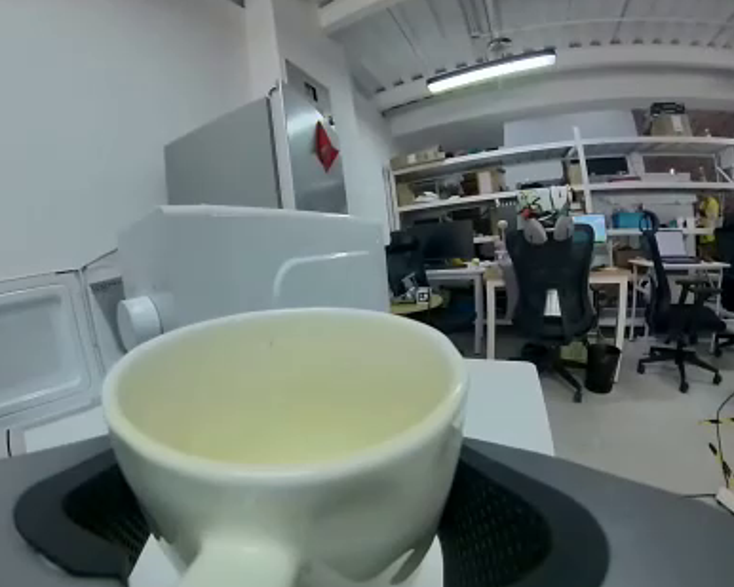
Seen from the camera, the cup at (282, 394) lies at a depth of 8.8 cm.
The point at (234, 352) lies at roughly 8.0 cm from the camera.
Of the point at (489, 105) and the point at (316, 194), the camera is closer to the point at (316, 194).
